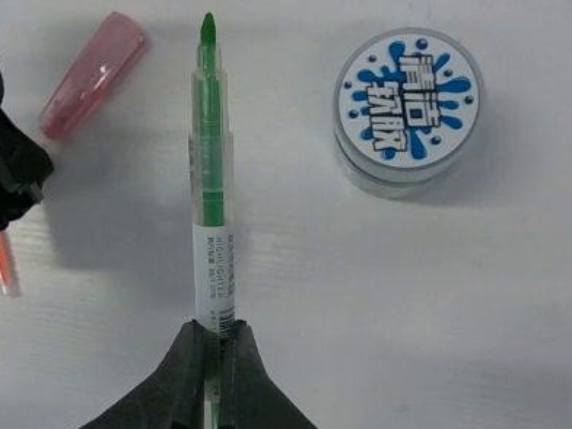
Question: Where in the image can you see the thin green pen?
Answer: 215,167

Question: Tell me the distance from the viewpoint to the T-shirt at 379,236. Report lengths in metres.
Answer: T-shirt not visible

